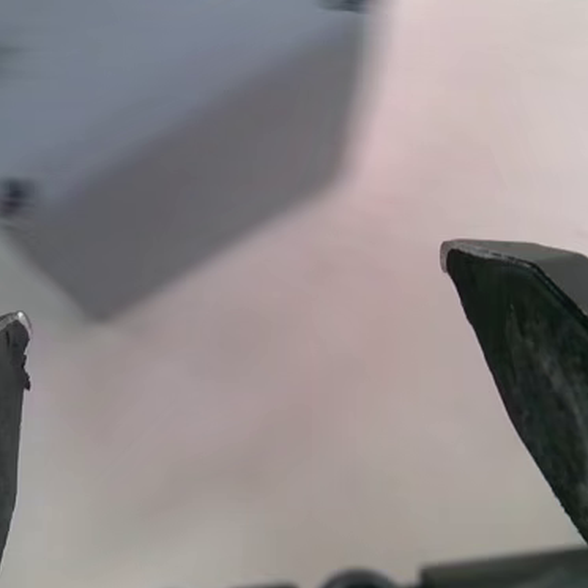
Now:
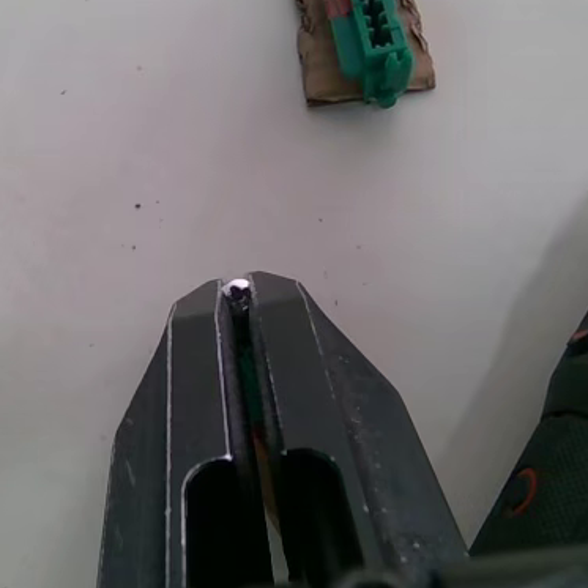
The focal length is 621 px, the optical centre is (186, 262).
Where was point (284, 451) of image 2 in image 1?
out of view
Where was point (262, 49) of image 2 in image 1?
out of view
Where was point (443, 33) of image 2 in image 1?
out of view
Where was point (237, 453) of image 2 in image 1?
on the gripper
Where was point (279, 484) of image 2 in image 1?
on the gripper
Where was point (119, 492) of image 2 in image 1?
on the gripper
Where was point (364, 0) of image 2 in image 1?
out of view
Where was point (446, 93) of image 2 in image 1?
out of view
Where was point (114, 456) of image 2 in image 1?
on the gripper
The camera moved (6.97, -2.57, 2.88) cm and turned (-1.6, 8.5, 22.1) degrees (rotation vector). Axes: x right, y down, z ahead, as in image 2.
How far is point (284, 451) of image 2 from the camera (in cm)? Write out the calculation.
Match in image 1: out of view, so can't triangulate
Estimated depth ≈ 6.2 cm
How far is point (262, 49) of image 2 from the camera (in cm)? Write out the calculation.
Match in image 1: out of view, so can't triangulate
Estimated depth ≈ 13.2 cm
